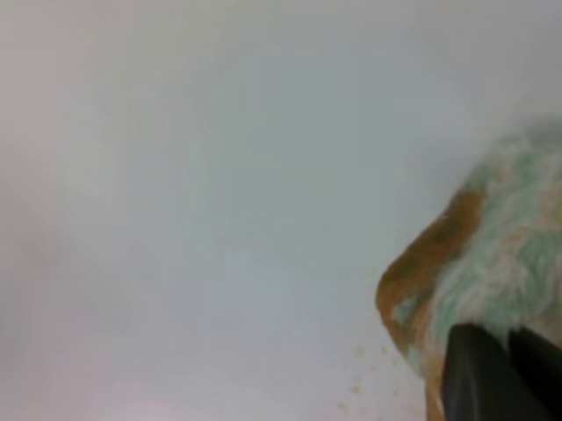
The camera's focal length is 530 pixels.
The spot at (379, 215) — depth in cm? Round it. Write numbers in words.
Answer: Twenty-four centimetres.
Tell me the distance from the viewpoint to the spot at (417, 125). Give it in cm. Round it. Write numbers in words.
Answer: Twenty-four centimetres.
Range to the spot at (242, 253) in cm? Round it. Write numbers in words.
Answer: Twenty-seven centimetres.
From the camera, how far is the spot at (313, 143) in cm? Round it. Write numbers in words.
Answer: Twenty-six centimetres.
